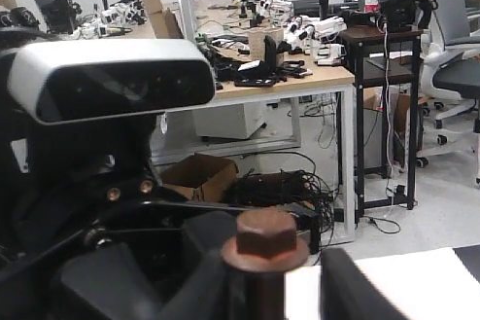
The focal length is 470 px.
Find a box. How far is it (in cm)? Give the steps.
Location: (201, 177)
Edges: (163, 171), (232, 183)
Span in the image = √((232 − 163)² + (183 − 171)²) = 70 px
True span ≈ 34.8 cm
Distance = focal length × true span / span in the image = 470 × 34.8 / 70 = 233.7 cm
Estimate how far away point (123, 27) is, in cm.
316.5
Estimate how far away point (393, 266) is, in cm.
75.2
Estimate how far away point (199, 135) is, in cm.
333.8
